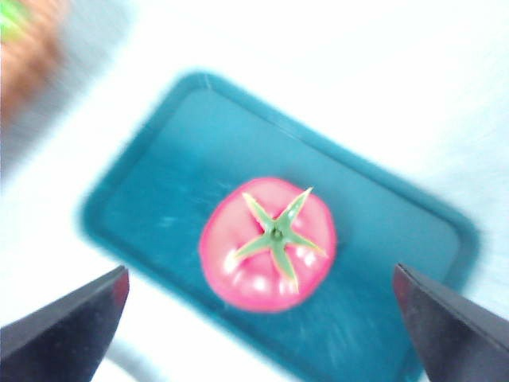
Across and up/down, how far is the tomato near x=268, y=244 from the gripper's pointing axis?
The in-plane displacement from the gripper axis to the tomato near x=268, y=244 amounts to 0.3 centimeters right and 2.5 centimeters down.
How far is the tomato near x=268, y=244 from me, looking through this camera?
The range from the camera to the tomato near x=268, y=244 is 19.2 centimeters.
